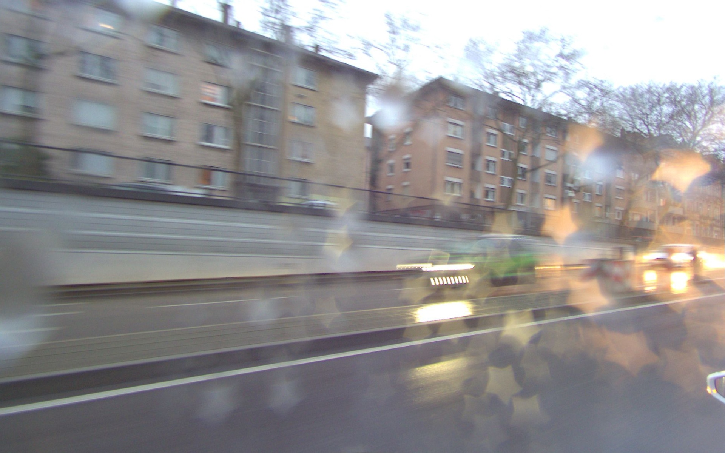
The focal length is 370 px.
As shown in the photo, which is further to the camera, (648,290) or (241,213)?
(241,213)

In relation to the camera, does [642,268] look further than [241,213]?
No

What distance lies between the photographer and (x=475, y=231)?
18.5m

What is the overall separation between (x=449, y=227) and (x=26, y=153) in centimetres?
1919

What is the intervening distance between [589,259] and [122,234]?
42.7 feet

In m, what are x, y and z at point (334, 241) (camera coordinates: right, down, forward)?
(-1.24, 0.47, 14.88)

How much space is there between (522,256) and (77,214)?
41.5 feet

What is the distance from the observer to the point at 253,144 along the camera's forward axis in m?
27.3

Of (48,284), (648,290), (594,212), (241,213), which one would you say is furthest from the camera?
(241,213)

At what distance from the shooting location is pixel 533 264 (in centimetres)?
1043

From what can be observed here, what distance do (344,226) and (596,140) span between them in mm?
9063

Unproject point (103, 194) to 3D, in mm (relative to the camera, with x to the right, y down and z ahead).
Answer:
(-7721, -970, 10970)

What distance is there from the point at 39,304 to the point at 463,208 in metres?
32.9

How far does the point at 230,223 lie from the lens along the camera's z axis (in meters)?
12.7

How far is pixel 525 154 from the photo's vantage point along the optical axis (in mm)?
41390

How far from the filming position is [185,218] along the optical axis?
12.1 m

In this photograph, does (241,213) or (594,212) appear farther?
(241,213)

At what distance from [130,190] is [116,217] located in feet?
2.81

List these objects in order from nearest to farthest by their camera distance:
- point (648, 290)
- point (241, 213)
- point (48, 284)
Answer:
point (648, 290), point (48, 284), point (241, 213)

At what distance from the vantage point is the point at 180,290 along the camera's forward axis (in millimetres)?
11846

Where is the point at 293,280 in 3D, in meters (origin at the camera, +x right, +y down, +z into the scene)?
(-2.63, 1.79, 13.53)

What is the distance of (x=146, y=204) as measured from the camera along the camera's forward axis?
1152 cm

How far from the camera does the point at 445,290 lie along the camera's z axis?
9.72 meters
